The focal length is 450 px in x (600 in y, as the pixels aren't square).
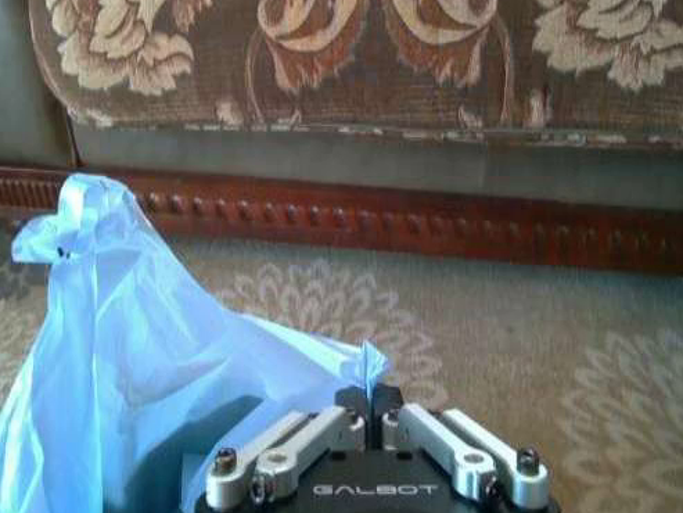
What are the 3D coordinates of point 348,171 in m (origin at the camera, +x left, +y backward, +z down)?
(-0.011, -0.717, -0.101)

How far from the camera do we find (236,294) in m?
0.81

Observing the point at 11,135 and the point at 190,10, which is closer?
the point at 190,10

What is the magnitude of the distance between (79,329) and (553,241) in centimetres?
69.4

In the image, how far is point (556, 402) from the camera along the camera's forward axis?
0.66m

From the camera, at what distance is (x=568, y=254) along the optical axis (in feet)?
2.38

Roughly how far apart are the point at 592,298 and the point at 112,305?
0.81 m

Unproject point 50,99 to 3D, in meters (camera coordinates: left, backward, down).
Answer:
(0.456, -0.699, -0.185)

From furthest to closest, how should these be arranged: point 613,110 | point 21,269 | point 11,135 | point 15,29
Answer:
point 21,269, point 11,135, point 15,29, point 613,110

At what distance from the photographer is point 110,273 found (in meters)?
0.20

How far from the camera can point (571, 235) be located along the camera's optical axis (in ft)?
2.34

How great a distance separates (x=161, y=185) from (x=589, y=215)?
68.9cm

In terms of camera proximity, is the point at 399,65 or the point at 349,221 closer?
the point at 399,65

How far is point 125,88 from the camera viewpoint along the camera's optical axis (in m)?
0.59

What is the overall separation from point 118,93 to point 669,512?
80.3 cm

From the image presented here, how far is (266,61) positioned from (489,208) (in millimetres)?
380

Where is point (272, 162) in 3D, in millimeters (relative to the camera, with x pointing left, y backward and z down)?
(111, -723, -112)

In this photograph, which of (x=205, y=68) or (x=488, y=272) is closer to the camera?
(x=205, y=68)

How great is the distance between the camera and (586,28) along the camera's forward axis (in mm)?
519

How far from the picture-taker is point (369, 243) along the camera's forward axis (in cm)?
75.1

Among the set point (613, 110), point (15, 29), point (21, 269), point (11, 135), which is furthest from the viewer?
point (21, 269)

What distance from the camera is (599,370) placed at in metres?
0.70

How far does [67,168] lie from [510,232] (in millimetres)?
742
